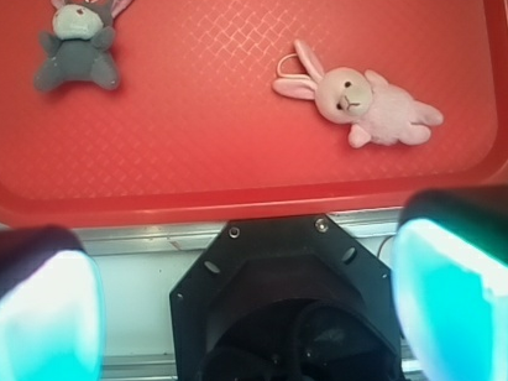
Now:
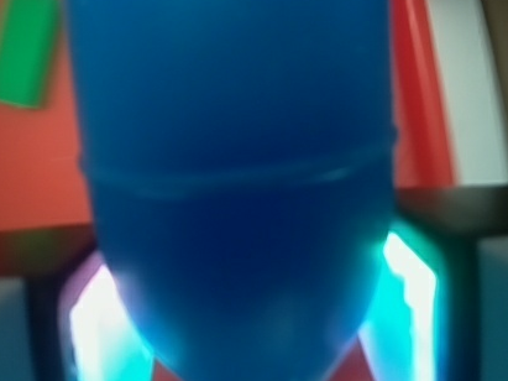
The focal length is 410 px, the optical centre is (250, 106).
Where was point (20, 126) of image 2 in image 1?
out of view
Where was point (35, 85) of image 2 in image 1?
out of view
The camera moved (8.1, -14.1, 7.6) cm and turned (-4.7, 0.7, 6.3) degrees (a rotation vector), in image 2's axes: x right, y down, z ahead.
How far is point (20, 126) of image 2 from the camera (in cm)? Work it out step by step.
Match in image 1: out of view, so can't triangulate
Depth ~ 22.7 cm
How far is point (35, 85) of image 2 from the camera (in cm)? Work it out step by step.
Match in image 1: out of view, so can't triangulate
Depth ~ 22.0 cm
